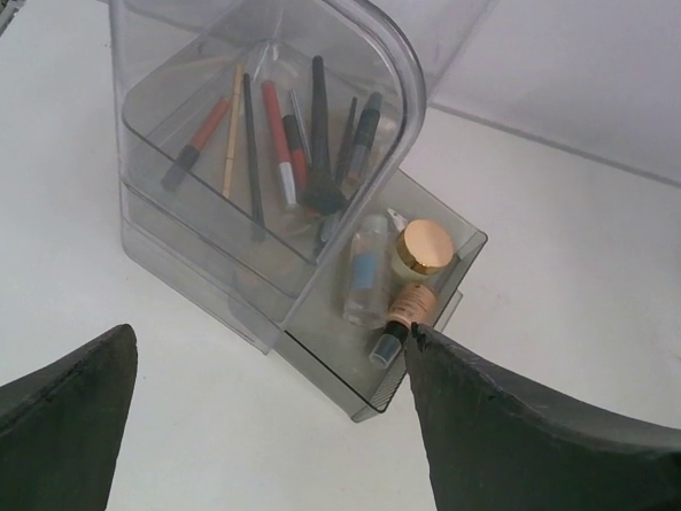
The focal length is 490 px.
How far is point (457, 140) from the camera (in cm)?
64.9
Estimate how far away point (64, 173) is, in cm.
48.3
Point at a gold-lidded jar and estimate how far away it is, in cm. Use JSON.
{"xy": [424, 244], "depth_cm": 48.8}
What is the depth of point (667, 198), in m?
0.699
